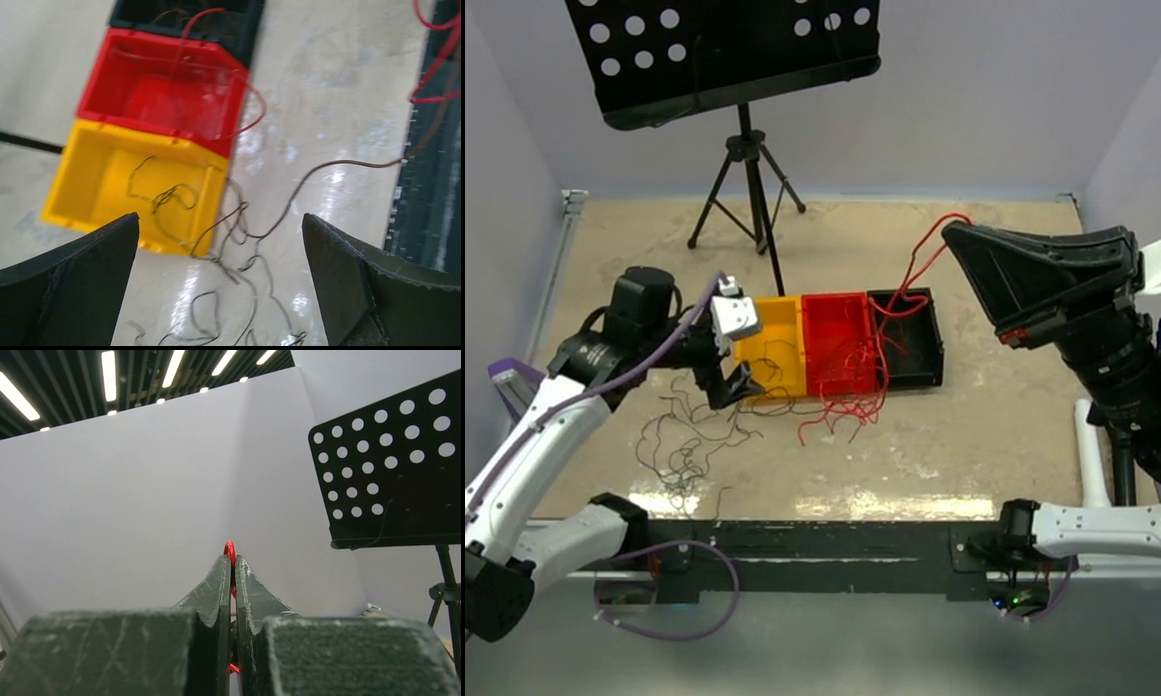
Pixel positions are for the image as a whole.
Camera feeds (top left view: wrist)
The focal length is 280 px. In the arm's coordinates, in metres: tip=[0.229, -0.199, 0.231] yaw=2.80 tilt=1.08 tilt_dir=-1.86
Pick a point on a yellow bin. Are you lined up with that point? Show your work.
Yellow bin: at (101, 173)
Spot straight below the gripper: (242, 234)
Offset right in the image ≈ -0.187 m
Offset up in the image ≈ 0.080 m
Image right, in the arm's axes = (cos(yaw), sin(yaw)) = (cos(2.80), sin(2.80)) = (-0.942, 0.335)
Image up, in the arm's axes = (-sin(yaw), cos(yaw)) = (-0.335, -0.942)
Move = offset right × image right + offset up × image up = -0.187 × (-0.942, 0.335) + 0.080 × (-0.335, -0.942) = (0.149, -0.138) m
Goal = tip + move = (0.229, -0.199) + (0.149, -0.138) = (0.378, -0.337) m
Length of the move = √(0.149² + (-0.138)²) = 0.203 m
Lined up (within 0.02 m)? 0.203 ≥ 0.02, so no
